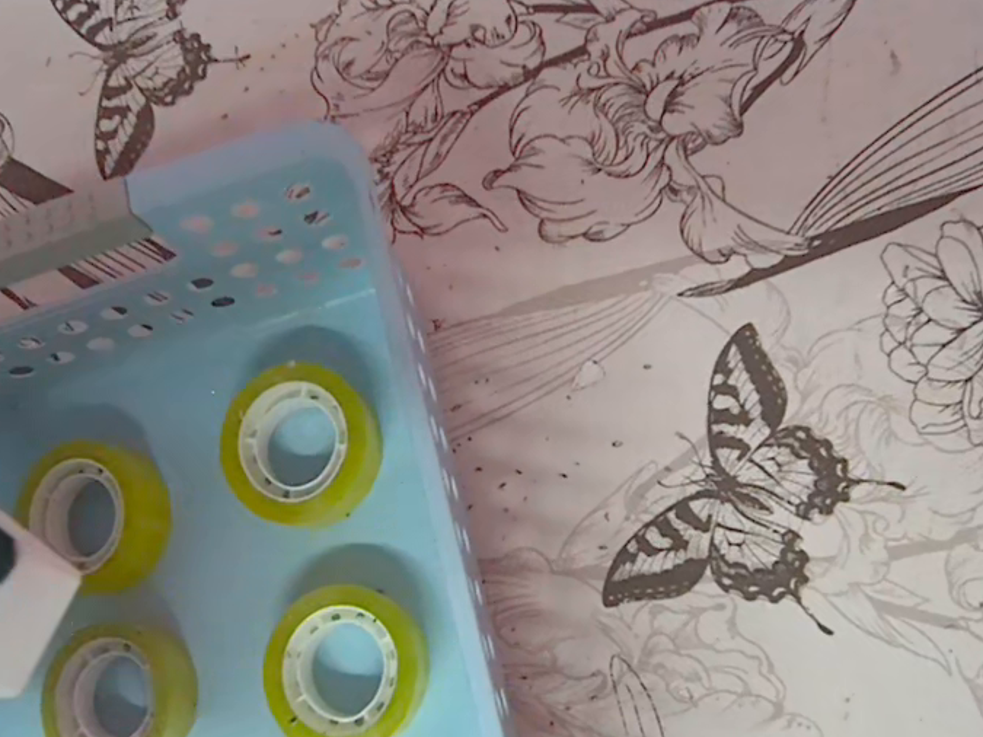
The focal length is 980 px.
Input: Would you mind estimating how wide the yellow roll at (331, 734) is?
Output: 5.0 centimetres
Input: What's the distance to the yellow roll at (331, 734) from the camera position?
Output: 29.4 centimetres
